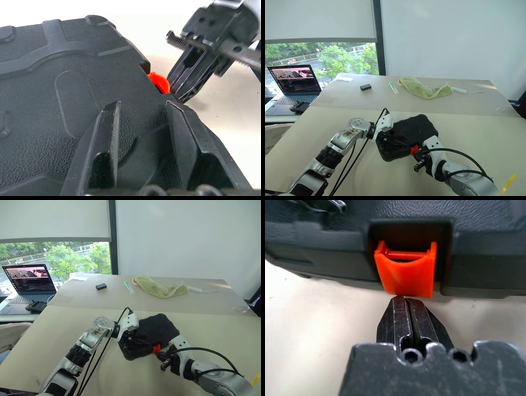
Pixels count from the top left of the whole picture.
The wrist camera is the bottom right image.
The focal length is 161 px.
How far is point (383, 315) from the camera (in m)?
0.078
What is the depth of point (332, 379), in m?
0.103
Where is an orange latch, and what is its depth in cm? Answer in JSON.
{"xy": [404, 273], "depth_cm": 7.1}
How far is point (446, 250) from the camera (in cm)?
6.6
